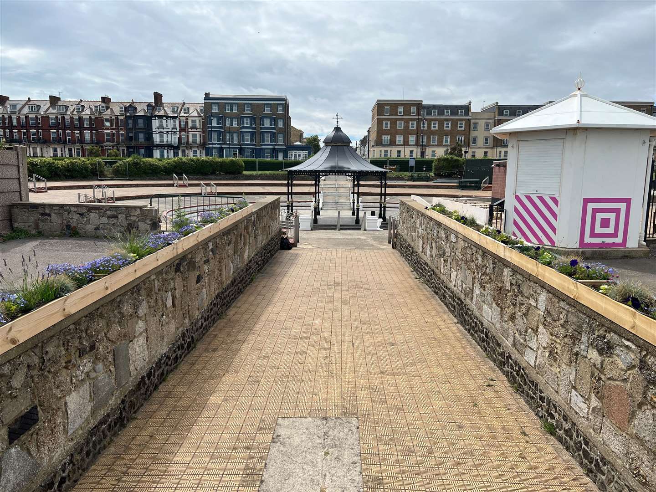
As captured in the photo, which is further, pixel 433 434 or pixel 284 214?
pixel 284 214

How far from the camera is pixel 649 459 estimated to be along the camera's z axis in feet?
9.79

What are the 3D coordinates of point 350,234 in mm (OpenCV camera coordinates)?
(961, -486, 20078)

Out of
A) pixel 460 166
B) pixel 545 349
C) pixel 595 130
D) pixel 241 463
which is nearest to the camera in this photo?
pixel 241 463

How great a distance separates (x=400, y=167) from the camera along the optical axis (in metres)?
60.6

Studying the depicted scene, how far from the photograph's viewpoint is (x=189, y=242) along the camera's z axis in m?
6.05

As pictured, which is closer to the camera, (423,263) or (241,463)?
(241,463)

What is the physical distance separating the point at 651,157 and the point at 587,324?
720cm

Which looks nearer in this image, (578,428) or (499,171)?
(578,428)

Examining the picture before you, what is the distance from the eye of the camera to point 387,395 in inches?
198

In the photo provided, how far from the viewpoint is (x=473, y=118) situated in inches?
3002

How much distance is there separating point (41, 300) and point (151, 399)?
1983 millimetres

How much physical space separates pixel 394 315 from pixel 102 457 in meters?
5.11

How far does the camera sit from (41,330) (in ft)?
10.3

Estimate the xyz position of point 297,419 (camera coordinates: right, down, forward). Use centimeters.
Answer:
(-30, 168, 446)

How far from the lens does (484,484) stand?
3.59 m

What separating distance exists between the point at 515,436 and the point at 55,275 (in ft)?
14.1

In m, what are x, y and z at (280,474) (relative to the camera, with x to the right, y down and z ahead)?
(-0.37, 1.80, 3.65)

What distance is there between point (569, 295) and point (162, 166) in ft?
135

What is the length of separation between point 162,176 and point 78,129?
4093cm

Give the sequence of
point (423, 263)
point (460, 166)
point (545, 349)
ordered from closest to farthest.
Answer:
point (545, 349) → point (423, 263) → point (460, 166)

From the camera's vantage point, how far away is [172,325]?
5594mm

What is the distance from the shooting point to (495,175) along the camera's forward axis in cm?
1712
